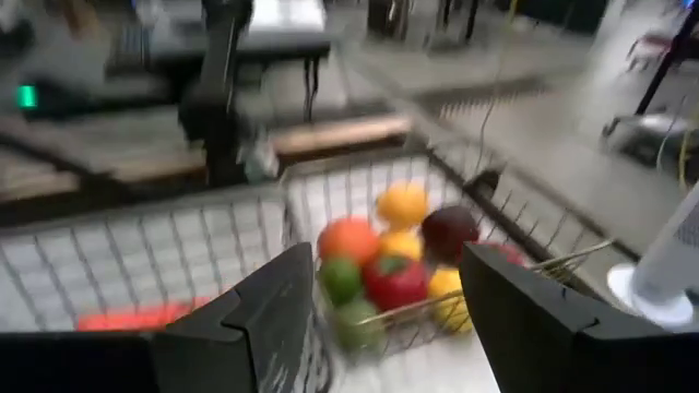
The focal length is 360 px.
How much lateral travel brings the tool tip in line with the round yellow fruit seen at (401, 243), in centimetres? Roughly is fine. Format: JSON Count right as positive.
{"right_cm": 5}

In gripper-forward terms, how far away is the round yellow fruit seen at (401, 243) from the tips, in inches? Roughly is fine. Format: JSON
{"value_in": 11}

